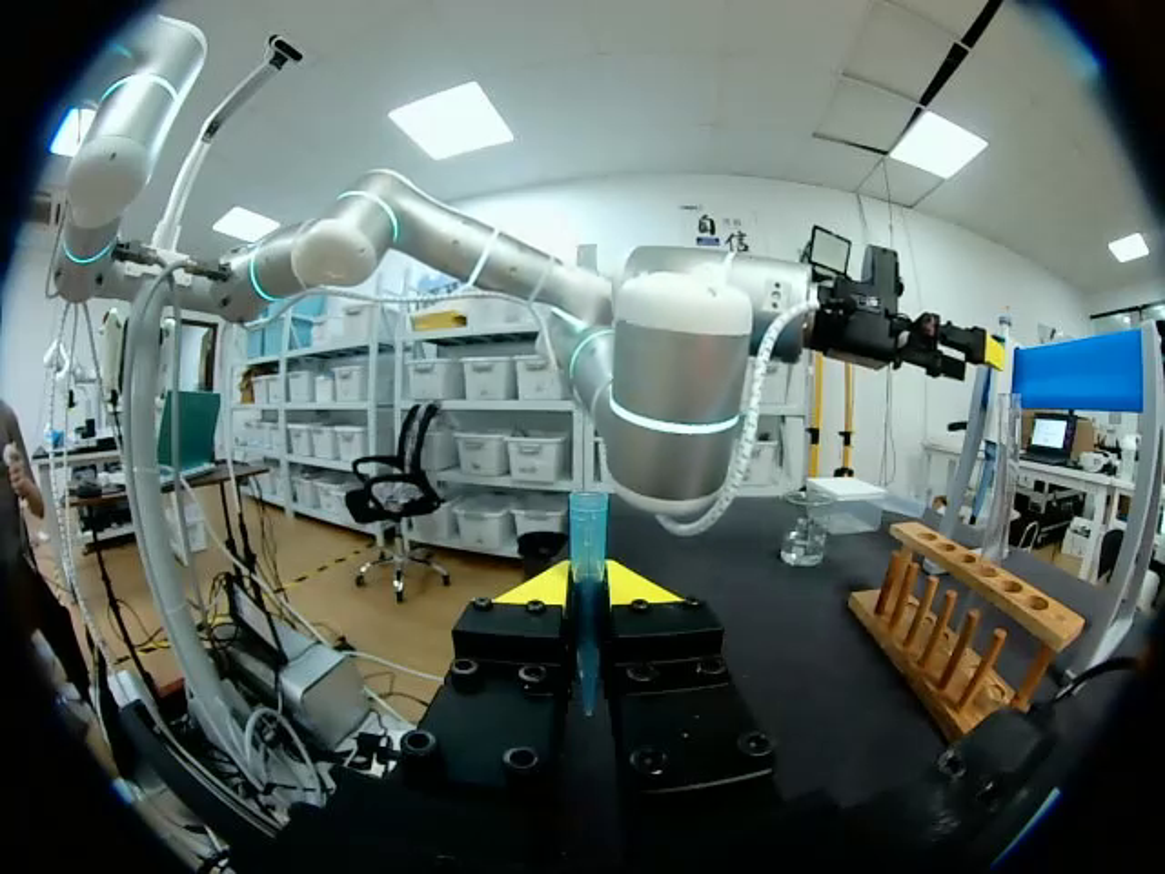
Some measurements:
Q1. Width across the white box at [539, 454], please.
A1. 0.300 metres wide.

